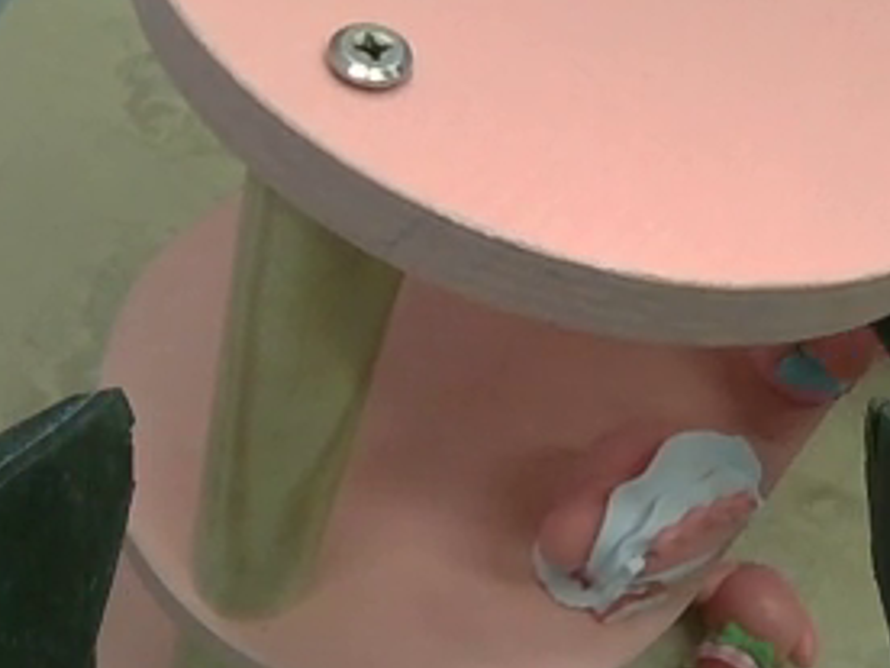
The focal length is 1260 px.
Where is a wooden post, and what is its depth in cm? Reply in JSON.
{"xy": [307, 301], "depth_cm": 20.9}
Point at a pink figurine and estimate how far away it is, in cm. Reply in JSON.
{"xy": [752, 614], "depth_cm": 51.6}
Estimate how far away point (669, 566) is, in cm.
29.1
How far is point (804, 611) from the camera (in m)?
0.531
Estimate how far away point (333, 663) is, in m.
0.296
